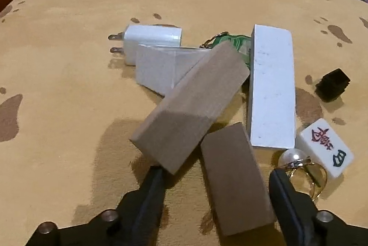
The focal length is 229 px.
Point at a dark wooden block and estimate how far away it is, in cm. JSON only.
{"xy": [236, 184], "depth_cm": 11.6}
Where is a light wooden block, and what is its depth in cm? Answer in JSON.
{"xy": [192, 113], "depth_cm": 12.7}
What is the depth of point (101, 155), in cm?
12.6
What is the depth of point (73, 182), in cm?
11.2
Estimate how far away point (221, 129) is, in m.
0.132
